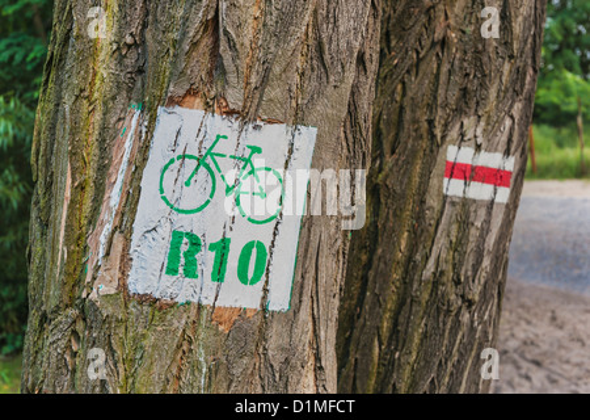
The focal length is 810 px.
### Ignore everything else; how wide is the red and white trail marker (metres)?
From the image, the width of the red and white trail marker is estimated at 0.12 m.

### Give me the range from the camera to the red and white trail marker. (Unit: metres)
The camera is separated from the red and white trail marker by 1.43 m.

